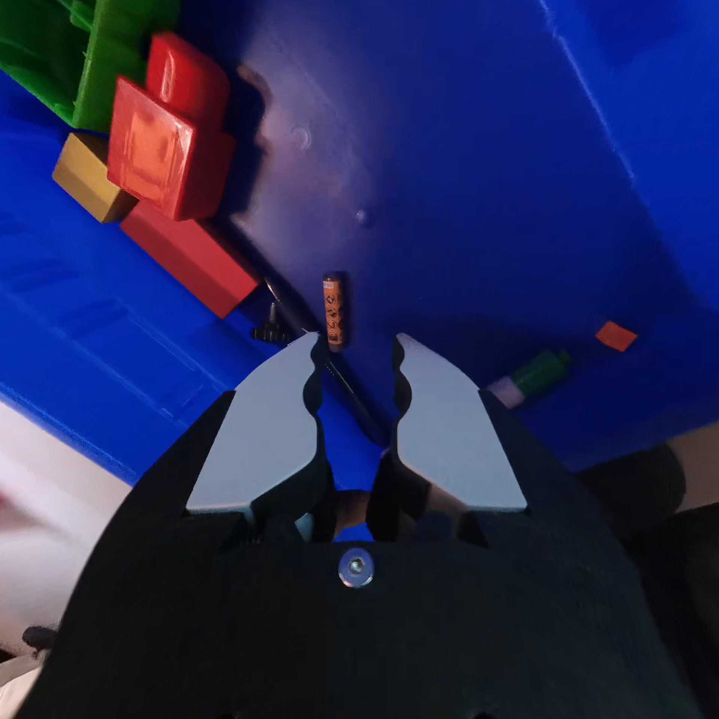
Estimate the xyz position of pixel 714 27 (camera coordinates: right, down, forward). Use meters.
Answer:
(0.084, -0.078, 0.071)

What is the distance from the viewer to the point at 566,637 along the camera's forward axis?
0.138ft

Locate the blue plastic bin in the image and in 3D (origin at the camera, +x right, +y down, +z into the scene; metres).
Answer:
[583,117], at (0.086, -0.094, 0.116)

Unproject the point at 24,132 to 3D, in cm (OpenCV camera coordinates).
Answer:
(-15.3, -10.4, 13.8)

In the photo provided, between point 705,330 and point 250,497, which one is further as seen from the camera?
point 705,330

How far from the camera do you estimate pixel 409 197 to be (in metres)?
0.140

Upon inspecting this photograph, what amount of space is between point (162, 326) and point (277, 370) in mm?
78

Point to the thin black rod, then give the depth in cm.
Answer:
[350,393], 19.1 cm

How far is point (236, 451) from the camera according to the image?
7.4 cm

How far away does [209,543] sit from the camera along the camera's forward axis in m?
0.056

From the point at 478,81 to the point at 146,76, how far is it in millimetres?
124

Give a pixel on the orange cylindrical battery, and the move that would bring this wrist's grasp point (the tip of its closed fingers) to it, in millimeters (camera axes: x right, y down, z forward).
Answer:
(334, 311), offset (-13, -16, 18)

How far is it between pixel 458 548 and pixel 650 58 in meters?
0.141

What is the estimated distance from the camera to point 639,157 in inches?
4.44

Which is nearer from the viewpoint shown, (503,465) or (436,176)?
(503,465)

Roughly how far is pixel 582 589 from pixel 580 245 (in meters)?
0.141

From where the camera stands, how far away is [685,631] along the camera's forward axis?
24.3cm

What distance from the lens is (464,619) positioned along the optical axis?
44 millimetres

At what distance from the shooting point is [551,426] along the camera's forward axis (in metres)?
0.152

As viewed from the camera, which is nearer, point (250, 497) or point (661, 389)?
point (250, 497)
